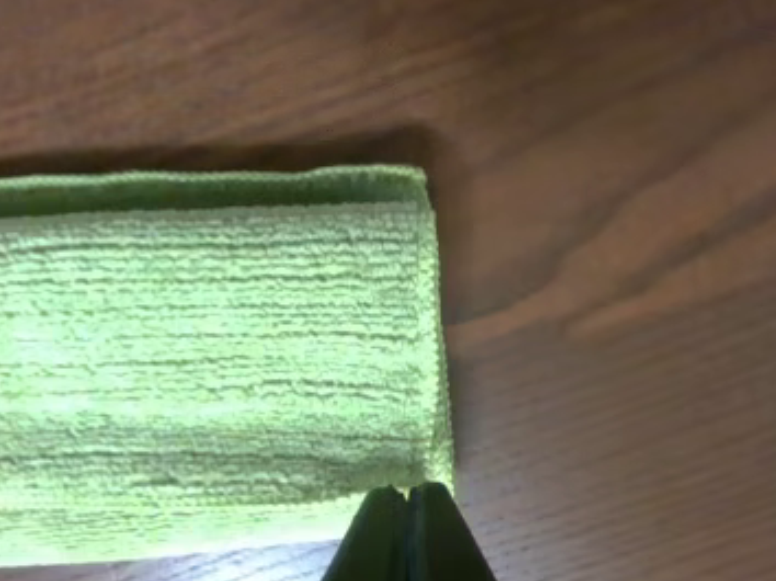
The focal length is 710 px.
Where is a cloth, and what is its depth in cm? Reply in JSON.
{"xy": [49, 369], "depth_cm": 19.3}
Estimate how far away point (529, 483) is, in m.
0.21
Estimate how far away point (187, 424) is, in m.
0.20
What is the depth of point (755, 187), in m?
0.20
